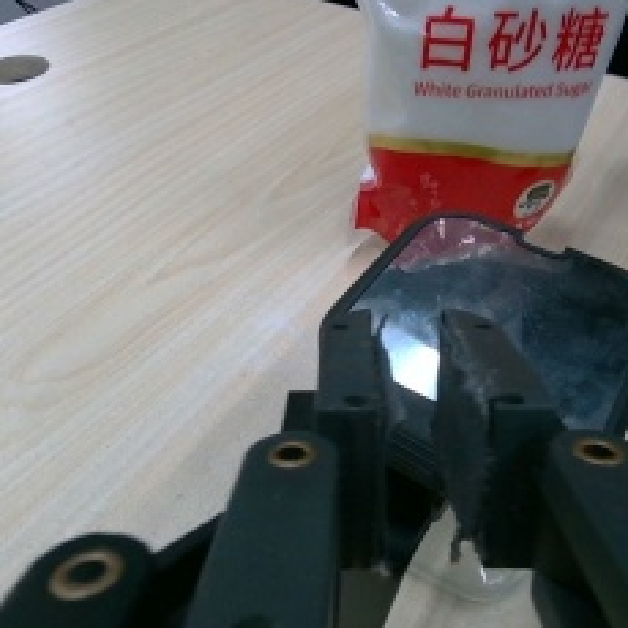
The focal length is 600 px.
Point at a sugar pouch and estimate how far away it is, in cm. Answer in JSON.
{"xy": [487, 55], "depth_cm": 21.8}
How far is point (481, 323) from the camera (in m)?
0.108
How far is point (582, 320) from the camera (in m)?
0.143
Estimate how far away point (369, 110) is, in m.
0.246
